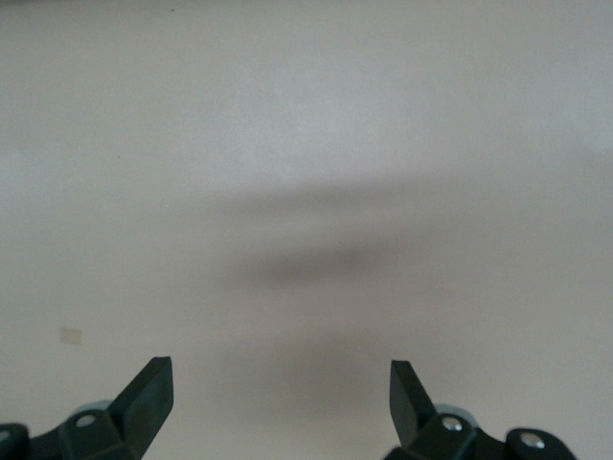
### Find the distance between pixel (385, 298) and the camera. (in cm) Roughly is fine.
51 cm

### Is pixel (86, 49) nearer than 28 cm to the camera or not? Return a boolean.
false

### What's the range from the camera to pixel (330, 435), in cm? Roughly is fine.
55 cm

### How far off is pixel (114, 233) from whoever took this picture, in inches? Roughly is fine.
19 in

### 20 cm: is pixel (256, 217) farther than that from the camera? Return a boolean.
true

